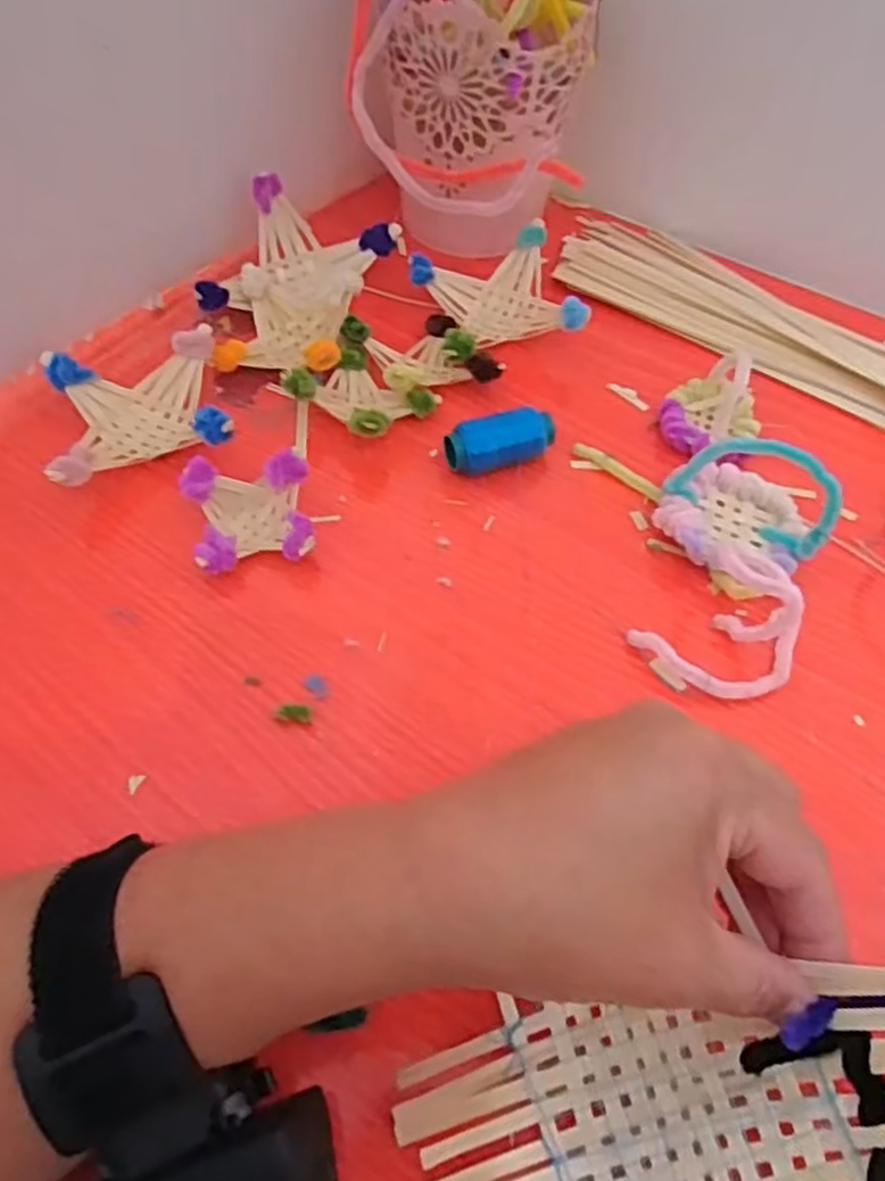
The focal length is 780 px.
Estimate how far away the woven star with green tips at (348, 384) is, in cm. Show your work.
Opposite edges: (343, 324), (434, 411)
True size: about 6.7 cm
Apparent size = sqrt((434 - 343)^2 + (411 - 324)^2) = 126 px
Distance = focal length * true size / apparent size = 780 * 6.7 / 126 = 41.5 cm
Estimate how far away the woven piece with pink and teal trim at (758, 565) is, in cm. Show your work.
Opposite edges: (762, 438), (683, 691)
True size: about 11.7 cm
Apparent size = sqrt((762 - 683)^2 + (691 - 438)^2) = 265 px
Distance = focal length * true size / apparent size = 780 * 11.7 / 265 = 34.4 cm
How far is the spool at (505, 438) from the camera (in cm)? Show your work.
Opposite edges: (444, 455), (555, 428)
True size: about 5.9 cm
Apparent size = sqrt((555 - 444)^2 + (455 - 428)^2) = 114 px
Distance = focal length * true size / apparent size = 780 * 5.9 / 114 = 40.4 cm
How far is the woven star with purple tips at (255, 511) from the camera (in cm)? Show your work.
Opposite edges: (179, 482), (303, 482)
True size: about 5.7 cm
Apparent size = 303 - 179 = 124 px
Distance = focal length * true size / apparent size = 780 * 5.7 / 124 = 35.9 cm
